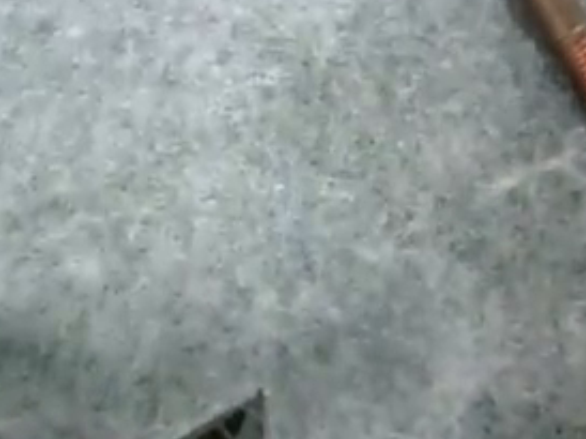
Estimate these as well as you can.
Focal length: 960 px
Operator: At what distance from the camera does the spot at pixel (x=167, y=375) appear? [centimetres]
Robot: roughly 15.8 centimetres
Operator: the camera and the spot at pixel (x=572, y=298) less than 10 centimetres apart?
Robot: no
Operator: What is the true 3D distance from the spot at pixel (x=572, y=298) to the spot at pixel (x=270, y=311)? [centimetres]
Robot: roughly 6.2 centimetres
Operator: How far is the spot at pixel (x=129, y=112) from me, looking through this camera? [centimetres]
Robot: roughly 17.5 centimetres
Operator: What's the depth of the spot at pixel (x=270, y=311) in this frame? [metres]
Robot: roughly 0.168 metres
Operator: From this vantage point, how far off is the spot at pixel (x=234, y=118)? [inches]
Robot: roughly 7.1 inches
